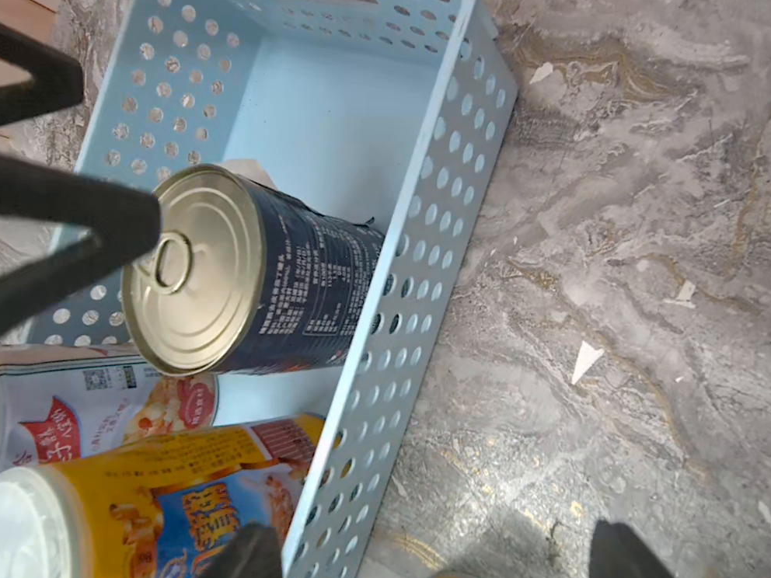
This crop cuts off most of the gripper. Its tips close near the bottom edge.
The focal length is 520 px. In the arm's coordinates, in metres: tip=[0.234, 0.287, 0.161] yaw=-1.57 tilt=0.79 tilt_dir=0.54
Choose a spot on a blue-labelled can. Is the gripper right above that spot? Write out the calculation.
Blue-labelled can: pixel (243, 296)
Where the gripper would land: (599, 442)
Error right in the image ≈ -0.097 m
Error up in the image ≈ 0.051 m
Image right, in the arm's axes = (cos(yaw), sin(yaw)) = (cos(-1.57), sin(-1.57)) = (0.001, -1.000)
Image up, in the arm's axes = (-sin(yaw), cos(yaw)) = (1.000, 0.001)
Move = error right * image right + error up * image up = -0.097 * (0.001, -1.000) + 0.051 * (1.000, 0.001) = (0.051, 0.097) m
Goal = tip + move = (0.234, 0.287) + (0.051, 0.097) = (0.285, 0.384) m
Length of the move = sqrt(0.051^2 + 0.097^2) = 0.110 m
Lined up (within 0.02 m)? 0.110 >= 0.02, so no
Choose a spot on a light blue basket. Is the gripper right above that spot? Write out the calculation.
Light blue basket: pixel (357, 89)
Where the gripper would land: (599, 442)
Error right in the image ≈ -0.132 m
Error up in the image ≈ 0.180 m
Image right, in the arm's axes = (cos(yaw), sin(yaw)) = (cos(-1.57), sin(-1.57)) = (0.001, -1.000)
Image up, in the arm's axes = (-sin(yaw), cos(yaw)) = (1.000, 0.001)
Move = error right * image right + error up * image up = -0.132 * (0.001, -1.000) + 0.180 * (1.000, 0.001) = (0.180, 0.132) m
Goal = tip + move = (0.234, 0.287) + (0.180, 0.132) = (0.414, 0.419) m
Length of the move = sqrt(0.180^2 + 0.132^2) = 0.223 m
Lined up (within 0.02 m)? 0.223 >= 0.02, so no
